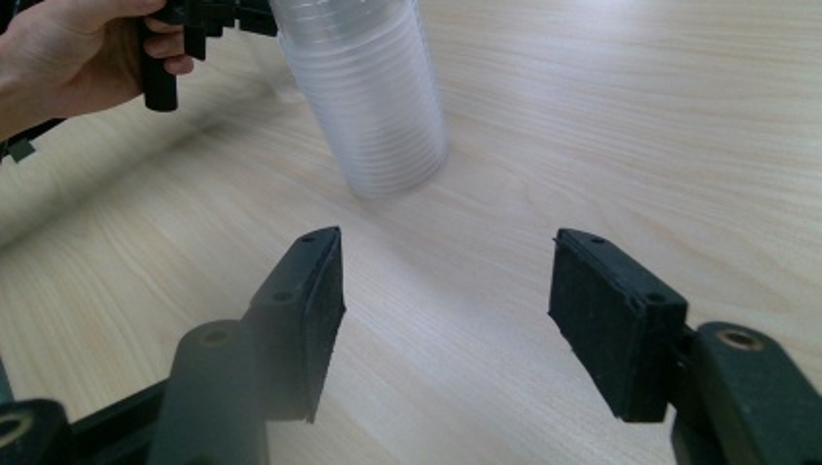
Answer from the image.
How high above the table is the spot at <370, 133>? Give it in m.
Its height is 0.045 m.

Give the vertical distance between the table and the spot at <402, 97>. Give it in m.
Its height is 0.056 m.

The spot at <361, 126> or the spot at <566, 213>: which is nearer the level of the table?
It's the spot at <566, 213>.

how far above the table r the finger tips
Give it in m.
The tips are 0.079 m up.

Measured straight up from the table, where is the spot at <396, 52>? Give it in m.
Its height is 0.078 m.

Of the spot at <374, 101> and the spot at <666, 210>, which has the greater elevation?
The spot at <374, 101> is higher.

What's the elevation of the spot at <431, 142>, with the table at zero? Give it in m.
It's 0.022 m up.

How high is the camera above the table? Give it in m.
It's 0.168 m up.

